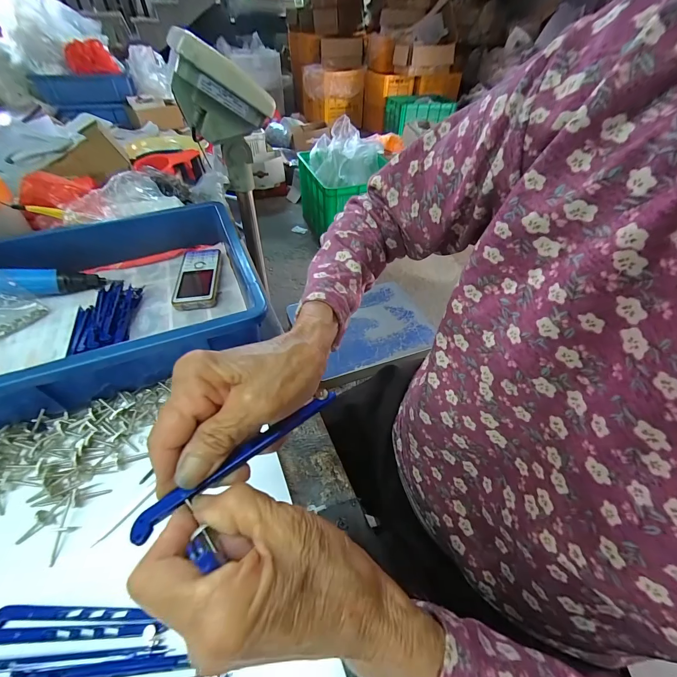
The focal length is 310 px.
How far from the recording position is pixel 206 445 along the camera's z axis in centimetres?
16.0

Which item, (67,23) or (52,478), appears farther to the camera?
(67,23)

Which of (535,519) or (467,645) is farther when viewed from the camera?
(535,519)

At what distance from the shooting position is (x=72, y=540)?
0.250m

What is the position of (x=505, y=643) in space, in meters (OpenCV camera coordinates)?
(0.084, 0.154, 0.158)

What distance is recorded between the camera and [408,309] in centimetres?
133.0

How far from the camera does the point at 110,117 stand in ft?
4.258

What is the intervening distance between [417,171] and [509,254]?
0.368 ft

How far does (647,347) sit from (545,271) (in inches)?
2.43

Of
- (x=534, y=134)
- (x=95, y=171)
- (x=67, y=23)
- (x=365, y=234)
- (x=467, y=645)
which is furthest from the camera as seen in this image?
(x=67, y=23)

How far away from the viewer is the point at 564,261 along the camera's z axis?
16.7 cm

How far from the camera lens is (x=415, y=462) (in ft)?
0.976

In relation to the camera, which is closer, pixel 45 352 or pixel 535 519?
pixel 535 519

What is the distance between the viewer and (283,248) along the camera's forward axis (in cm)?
199.8

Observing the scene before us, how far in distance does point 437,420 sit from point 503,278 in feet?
0.405

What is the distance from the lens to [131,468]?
29.1cm

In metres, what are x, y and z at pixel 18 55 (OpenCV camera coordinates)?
(-1.195, -1.059, 1.167)

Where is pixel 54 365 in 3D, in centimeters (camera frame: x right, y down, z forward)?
(-25.2, 2.4, 27.7)

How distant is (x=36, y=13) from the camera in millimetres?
1323

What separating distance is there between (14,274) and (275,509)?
20.15 inches

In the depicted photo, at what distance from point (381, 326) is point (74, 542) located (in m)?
1.071

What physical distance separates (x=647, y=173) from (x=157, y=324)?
0.468m

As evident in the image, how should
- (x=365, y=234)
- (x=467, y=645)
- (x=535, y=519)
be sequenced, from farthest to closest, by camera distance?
(x=365, y=234), (x=535, y=519), (x=467, y=645)
